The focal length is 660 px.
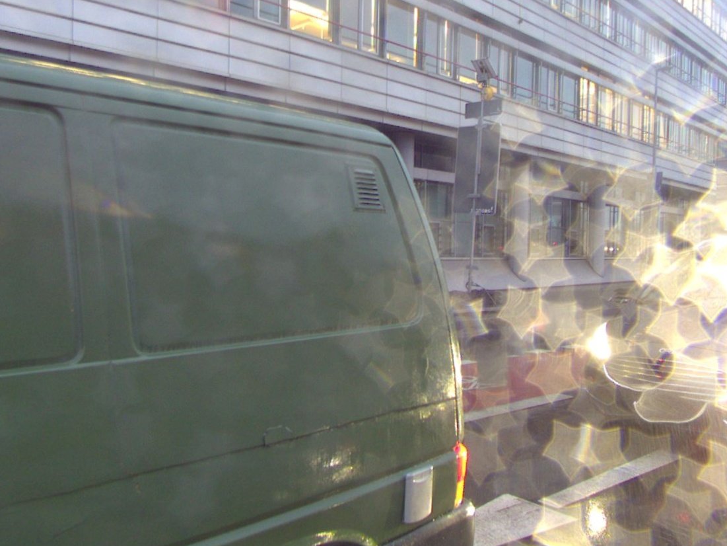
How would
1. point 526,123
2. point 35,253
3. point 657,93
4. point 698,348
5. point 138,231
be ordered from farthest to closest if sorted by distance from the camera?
point 657,93 > point 526,123 > point 698,348 > point 138,231 > point 35,253

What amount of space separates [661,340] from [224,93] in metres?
4.53

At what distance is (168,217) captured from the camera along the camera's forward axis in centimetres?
152

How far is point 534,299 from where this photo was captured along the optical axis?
1878 centimetres

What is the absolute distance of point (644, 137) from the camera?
26.9 metres

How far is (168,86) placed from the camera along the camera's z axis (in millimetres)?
1568

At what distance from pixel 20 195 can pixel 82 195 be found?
111 millimetres

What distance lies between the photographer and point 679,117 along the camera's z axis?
30.7m

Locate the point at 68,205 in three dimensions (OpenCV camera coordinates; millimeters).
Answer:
(-567, -125, 1226)

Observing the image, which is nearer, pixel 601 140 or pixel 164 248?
pixel 164 248

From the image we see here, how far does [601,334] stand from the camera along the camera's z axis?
19.2 feet

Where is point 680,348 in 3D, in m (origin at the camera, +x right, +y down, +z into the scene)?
(2.37, 0.54, 5.08)

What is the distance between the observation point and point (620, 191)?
28.7m

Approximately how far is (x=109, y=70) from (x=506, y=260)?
2087 centimetres

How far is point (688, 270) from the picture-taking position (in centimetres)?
739

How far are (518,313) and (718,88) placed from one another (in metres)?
25.7

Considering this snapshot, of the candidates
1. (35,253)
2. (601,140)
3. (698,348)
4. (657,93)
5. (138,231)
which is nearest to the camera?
(35,253)

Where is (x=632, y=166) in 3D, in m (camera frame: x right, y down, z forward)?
(10.67, -4.10, 26.56)

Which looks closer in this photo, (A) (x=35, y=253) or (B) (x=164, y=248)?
(A) (x=35, y=253)

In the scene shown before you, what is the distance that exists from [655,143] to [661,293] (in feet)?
78.4

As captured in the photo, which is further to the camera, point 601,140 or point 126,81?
point 601,140

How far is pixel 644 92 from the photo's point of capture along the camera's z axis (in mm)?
26816

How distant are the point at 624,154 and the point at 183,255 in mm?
26500
